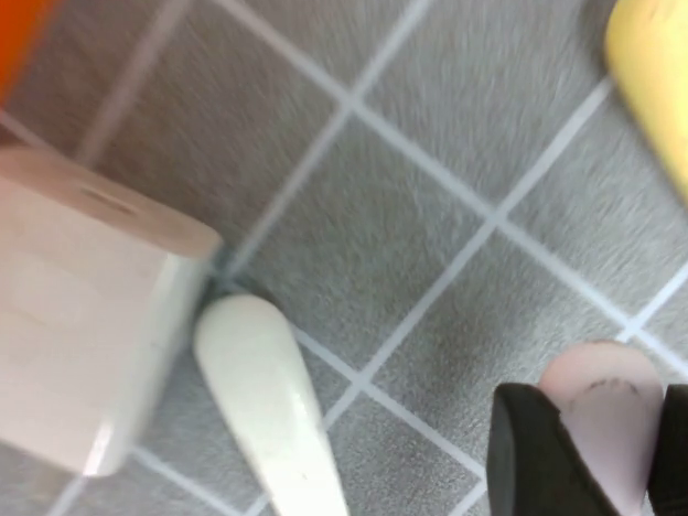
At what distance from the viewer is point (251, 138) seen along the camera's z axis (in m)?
0.150

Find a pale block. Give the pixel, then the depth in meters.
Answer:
(79, 348), 0.129 meters

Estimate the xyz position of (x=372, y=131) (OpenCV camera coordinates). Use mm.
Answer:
(6, -28, 150)

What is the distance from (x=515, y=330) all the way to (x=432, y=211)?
3.5 centimetres

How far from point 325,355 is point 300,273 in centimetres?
2.2

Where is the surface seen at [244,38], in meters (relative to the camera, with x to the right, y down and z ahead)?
(-0.022, -0.048, 0.145)

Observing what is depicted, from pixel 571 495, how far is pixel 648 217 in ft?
0.311

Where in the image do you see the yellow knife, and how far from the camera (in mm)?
(653, 83), 134 mm

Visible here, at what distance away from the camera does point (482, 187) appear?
0.500ft

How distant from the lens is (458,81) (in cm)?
14.7

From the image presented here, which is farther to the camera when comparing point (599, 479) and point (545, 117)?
point (545, 117)

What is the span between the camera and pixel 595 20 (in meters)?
0.143

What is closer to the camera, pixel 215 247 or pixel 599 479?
pixel 599 479

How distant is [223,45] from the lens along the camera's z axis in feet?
0.477

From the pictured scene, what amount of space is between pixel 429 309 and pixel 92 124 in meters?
0.088

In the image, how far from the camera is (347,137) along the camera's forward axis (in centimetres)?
15.0

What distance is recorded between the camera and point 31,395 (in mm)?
132

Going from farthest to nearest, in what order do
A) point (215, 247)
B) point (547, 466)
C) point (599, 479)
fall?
point (215, 247)
point (599, 479)
point (547, 466)

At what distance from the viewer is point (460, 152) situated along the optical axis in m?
0.151
